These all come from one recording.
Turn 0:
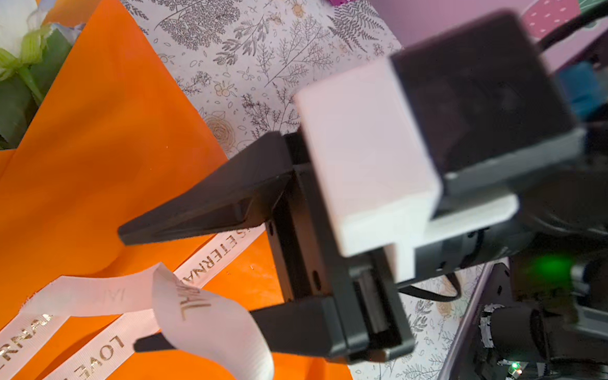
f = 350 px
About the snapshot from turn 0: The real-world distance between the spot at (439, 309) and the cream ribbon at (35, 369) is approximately 0.44 m.
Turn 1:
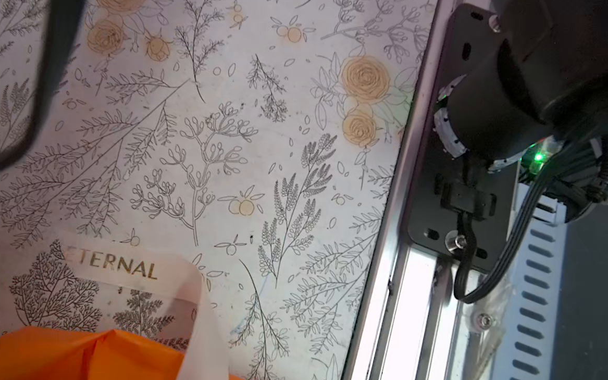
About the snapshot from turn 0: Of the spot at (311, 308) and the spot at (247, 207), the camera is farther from the spot at (247, 207).
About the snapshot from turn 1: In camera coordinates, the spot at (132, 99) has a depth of 0.24 m.
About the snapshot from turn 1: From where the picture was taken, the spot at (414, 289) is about 0.25 m away.
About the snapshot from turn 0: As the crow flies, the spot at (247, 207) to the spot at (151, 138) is 0.16 m.
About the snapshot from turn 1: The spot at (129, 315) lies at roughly 0.21 m from the camera.
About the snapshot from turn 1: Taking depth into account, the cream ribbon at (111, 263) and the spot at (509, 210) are 0.28 m apart.
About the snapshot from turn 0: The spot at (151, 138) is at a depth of 0.28 m.
